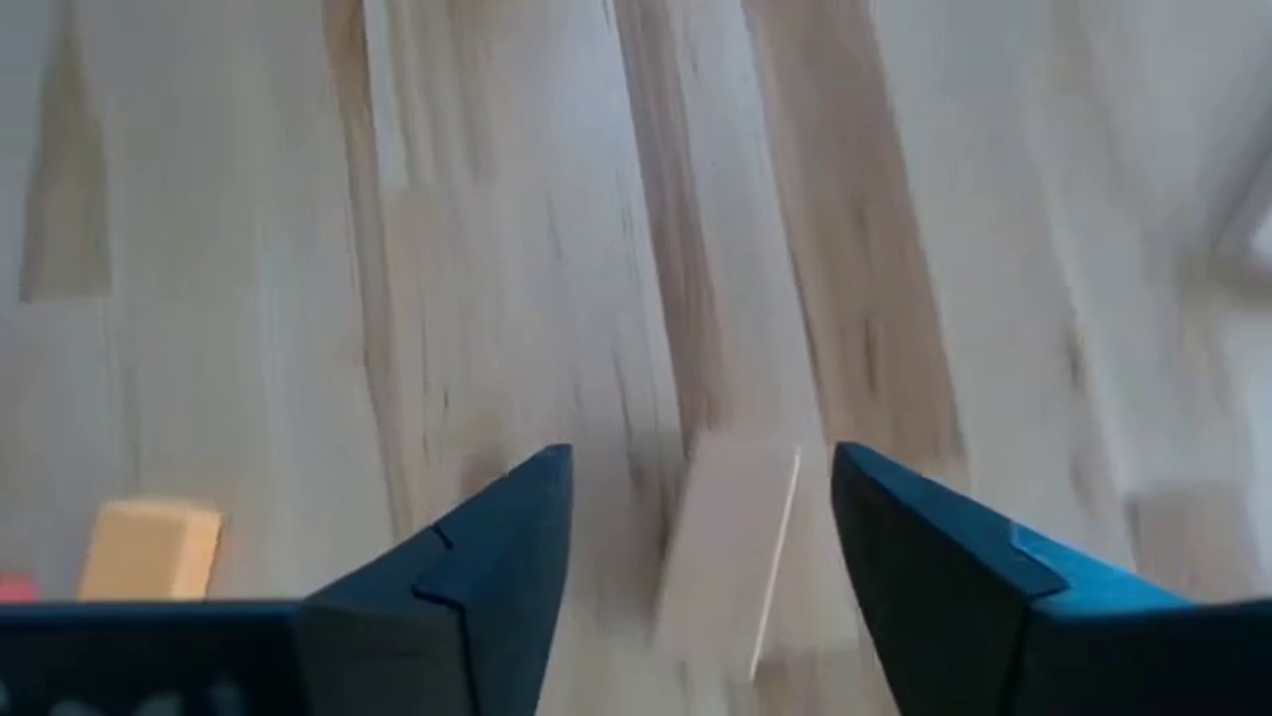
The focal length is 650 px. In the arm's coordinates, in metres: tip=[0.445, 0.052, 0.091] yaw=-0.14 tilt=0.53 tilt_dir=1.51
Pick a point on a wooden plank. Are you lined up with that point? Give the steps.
Wooden plank: at (740, 490)
Where the gripper would land: (698, 470)
Offset right in the image ≈ 0.012 m
Offset up in the image ≈ -0.006 m
Image right, in the arm's axes = (cos(yaw), sin(yaw)) = (cos(-0.14), sin(-0.14)) = (0.990, -0.140)
Image up, in the arm's axes = (-sin(yaw), cos(yaw)) = (0.140, 0.990)
Move = offset right × image right + offset up × image up = 0.012 × (0.990, -0.140) + (-0.006) × (0.140, 0.990) = (0.011, -0.008) m
Target = tip + move = (0.445, 0.052) + (0.011, -0.008) = (0.456, 0.044) m
Length of the move = √(0.011² + (-0.008)²) = 0.014 m
Lined up (within 0.02 m)? 0.014 < 0.02, so yes
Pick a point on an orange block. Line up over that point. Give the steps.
Orange block: at (152, 553)
Where the gripper would land: (698, 470)
Offset right in the image ≈ -0.162 m
Offset up in the image ≈ -0.026 m
Image right, in the arm's axes = (cos(yaw), sin(yaw)) = (cos(-0.14), sin(-0.14)) = (0.990, -0.140)
Image up, in the arm's axes = (-sin(yaw), cos(yaw)) = (0.140, 0.990)
Move = offset right × image right + offset up × image up = -0.162 × (0.990, -0.140) + (-0.026) × (0.140, 0.990) = (-0.164, -0.003) m
Target = tip + move = (0.445, 0.052) + (-0.164, -0.003) = (0.281, 0.049) m
Length of the move = √((-0.164)² + (-0.003)²) = 0.164 m
Lined up already (within 0.02 m)? 0.164 ≥ 0.02, so no
